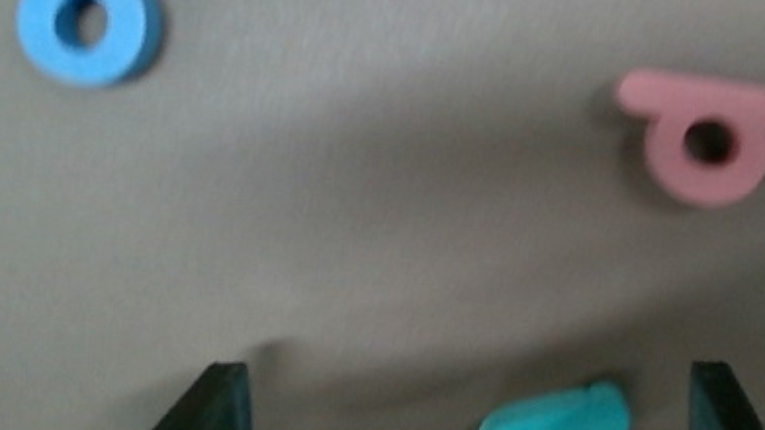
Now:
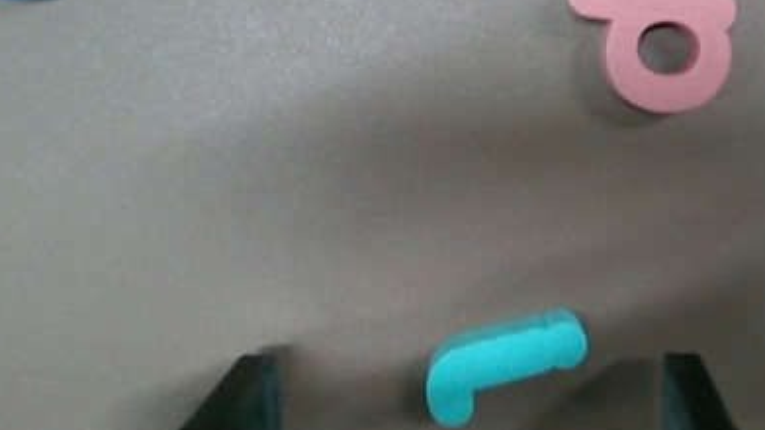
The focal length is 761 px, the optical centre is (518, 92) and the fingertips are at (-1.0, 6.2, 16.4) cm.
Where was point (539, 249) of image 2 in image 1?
[576, 308]
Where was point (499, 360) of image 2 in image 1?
out of view
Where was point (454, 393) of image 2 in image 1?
out of view
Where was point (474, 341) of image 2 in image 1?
[522, 415]
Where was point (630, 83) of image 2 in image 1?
[675, 175]
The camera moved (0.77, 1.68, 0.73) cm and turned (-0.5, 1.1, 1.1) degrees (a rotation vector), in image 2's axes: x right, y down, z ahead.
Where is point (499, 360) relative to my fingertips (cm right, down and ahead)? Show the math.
In image 1: out of view, so can't triangulate
Estimated depth ≈ 14.8 cm
Right of the camera = (x - centre x) · depth / focal length = (499 - 518) · 14.8 / 761 = -0.4 cm
Down from the camera = (y - centre y) · depth / focal length = (360 - 92) · 14.8 / 761 = 5.2 cm
From the fingertips = (right, down, depth) - fingertips = (-0.4, 5.2, 14.8) - (-1.0, 6.2, 16.4) = (0.6, -1.0, -1.6) cm
Between the fingers? maybe
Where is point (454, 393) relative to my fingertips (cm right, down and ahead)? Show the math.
In image 1: out of view, so can't triangulate
Estimated depth ≈ 14.7 cm
Right of the camera = (x - centre x) · depth / focal length = (454 - 518) · 14.7 / 761 = -1.2 cm
Down from the camera = (y - centre y) · depth / focal length = (393 - 92) · 14.7 / 761 = 5.8 cm
From the fingertips = (right, down, depth) - fingertips = (-1.2, 5.8, 14.7) - (-1.0, 6.2, 16.4) = (-0.2, -0.4, -1.7) cm
Between the fingers? yes
